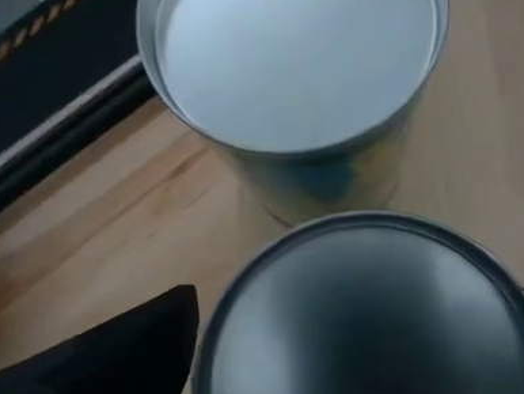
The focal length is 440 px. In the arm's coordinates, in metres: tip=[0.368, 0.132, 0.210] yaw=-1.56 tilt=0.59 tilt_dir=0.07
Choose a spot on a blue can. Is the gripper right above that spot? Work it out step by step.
Blue can: pixel (375, 345)
Where the gripper would land: (364, 311)
Error right in the image ≈ 0.001 m
Error up in the image ≈ -0.008 m
Image right, in the arm's axes = (cos(yaw), sin(yaw)) = (cos(-1.56), sin(-1.56)) = (0.011, -1.000)
Image up, in the arm's axes = (-sin(yaw), cos(yaw)) = (1.000, 0.011)
Move = error right * image right + error up * image up = 0.001 * (0.011, -1.000) + (-0.008) * (1.000, 0.011) = (-0.008, -0.001) m
New position = tip + move = (0.368, 0.132) + (-0.008, -0.001) = (0.360, 0.131) m
Length of the move = sqrt((-0.008)^2 + (-0.001)^2) = 0.008 m
Lined up (within 0.02 m)? 0.008 < 0.02, so yes
